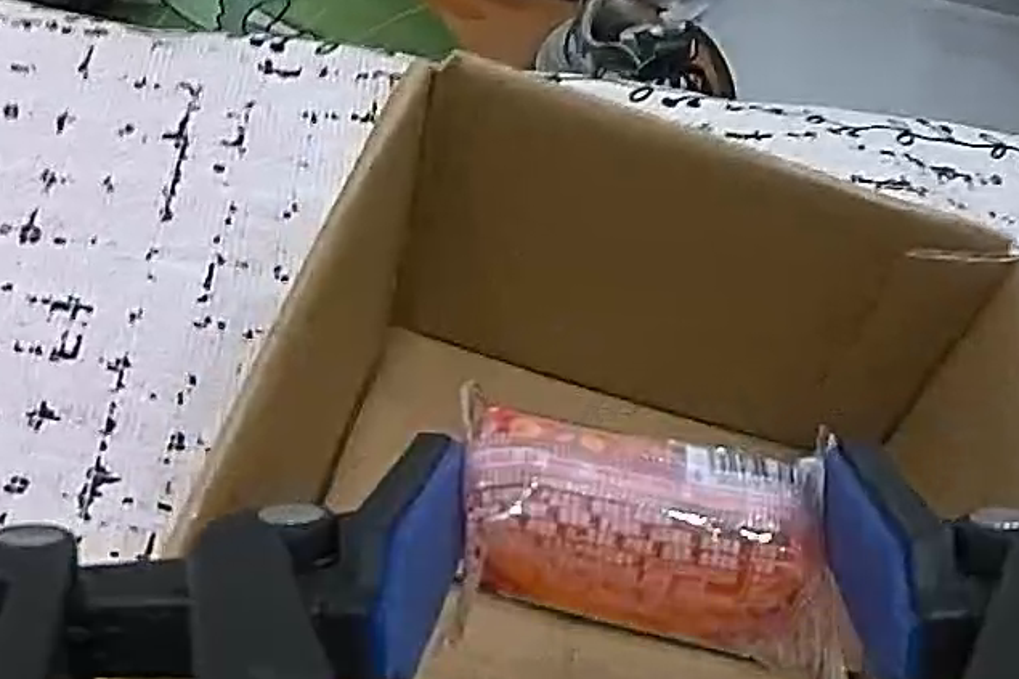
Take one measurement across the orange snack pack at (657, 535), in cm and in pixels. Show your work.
True size ≈ 2.5 cm
Edge pixels: (634, 633), (680, 441)
Size in the image = √((680 - 634)² + (633 - 441)²) = 197 px
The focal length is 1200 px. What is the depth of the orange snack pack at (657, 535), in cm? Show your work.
Distance = focal length · true size / size in the image = 1200 · 2.5 / 197 = 15.2 cm
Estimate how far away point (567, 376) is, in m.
0.333
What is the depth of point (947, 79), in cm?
144.4
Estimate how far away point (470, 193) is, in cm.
29.9
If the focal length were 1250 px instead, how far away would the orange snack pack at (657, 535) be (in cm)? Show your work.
Distance = focal length · true size / size in the image = 1250 · 2.5 / 197 = 15.9 cm
